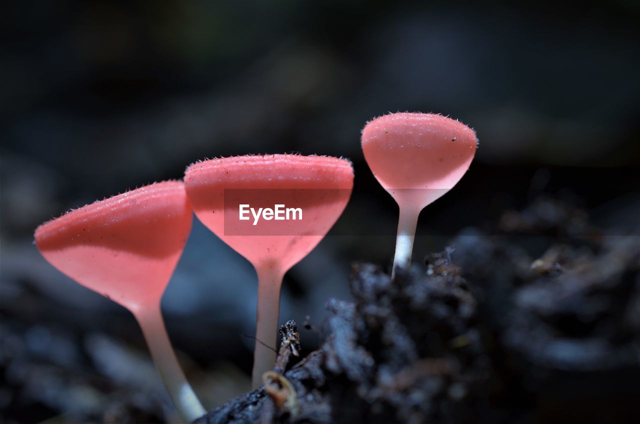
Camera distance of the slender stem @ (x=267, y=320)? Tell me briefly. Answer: The camera is 3.3 in from the slender stem @ (x=267, y=320).
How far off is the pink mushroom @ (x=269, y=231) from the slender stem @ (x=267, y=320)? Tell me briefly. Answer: It comes to 0.5 in.
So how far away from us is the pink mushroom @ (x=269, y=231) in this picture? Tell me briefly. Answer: 3.1 in, roughly.
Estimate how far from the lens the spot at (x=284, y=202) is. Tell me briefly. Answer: Approximately 3.0 in.
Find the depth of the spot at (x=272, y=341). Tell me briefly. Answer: 3.3 in.
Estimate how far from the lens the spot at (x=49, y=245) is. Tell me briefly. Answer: That's 3.1 in.
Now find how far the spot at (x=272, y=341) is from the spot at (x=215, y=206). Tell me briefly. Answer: Straight line: 0.8 in.
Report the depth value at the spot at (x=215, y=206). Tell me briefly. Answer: The camera is 3.0 in from the spot at (x=215, y=206).
